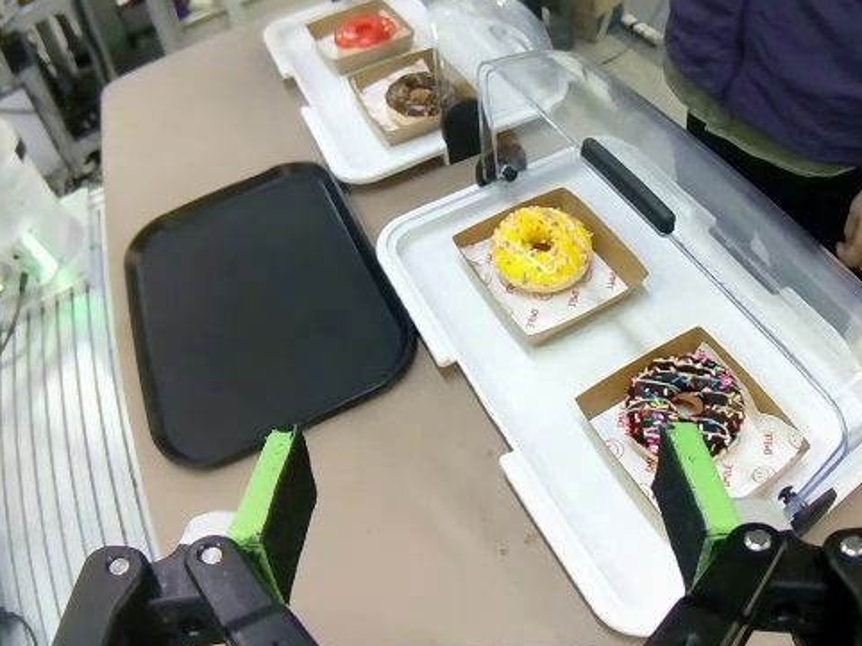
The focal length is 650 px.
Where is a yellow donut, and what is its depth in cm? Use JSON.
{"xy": [542, 249], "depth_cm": 60.3}
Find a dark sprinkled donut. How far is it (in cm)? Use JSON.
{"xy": [689, 389], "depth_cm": 47.5}
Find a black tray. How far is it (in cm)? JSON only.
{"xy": [270, 323], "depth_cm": 58.9}
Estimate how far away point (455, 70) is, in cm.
67.5
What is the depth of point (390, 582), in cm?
42.1
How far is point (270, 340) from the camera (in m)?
0.574
